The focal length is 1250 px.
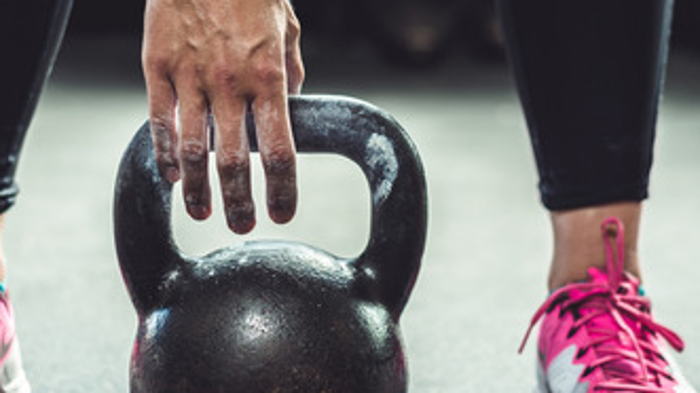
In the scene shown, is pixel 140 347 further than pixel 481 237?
No

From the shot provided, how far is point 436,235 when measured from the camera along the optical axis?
1.75 metres

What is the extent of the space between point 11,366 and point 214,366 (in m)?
0.31

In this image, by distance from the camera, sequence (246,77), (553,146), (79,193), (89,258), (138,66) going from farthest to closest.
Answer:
(138,66), (79,193), (89,258), (553,146), (246,77)

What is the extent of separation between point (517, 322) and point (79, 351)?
1.49 feet

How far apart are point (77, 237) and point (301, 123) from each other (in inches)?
36.2

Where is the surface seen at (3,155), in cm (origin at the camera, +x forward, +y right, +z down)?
(104, -29, -3)

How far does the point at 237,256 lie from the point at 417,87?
2.61 metres

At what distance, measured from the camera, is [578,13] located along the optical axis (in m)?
1.03

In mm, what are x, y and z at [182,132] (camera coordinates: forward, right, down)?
(797, -107, -41)

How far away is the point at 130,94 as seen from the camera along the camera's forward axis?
10.4 feet

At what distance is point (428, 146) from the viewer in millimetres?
2503

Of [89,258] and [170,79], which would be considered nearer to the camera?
[170,79]

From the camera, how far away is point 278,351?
0.80 m

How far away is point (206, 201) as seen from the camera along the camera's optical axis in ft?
2.68

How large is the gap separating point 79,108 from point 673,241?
1.59 m

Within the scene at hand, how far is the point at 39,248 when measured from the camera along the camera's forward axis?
1609mm

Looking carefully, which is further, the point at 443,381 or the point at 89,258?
the point at 89,258

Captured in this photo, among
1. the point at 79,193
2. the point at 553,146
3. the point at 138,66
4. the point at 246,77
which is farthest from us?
the point at 138,66

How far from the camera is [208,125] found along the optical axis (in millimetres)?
807

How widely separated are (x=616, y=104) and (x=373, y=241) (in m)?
0.28

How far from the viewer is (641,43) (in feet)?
3.38

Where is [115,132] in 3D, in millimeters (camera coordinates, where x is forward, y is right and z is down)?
(2590, -488, -134)
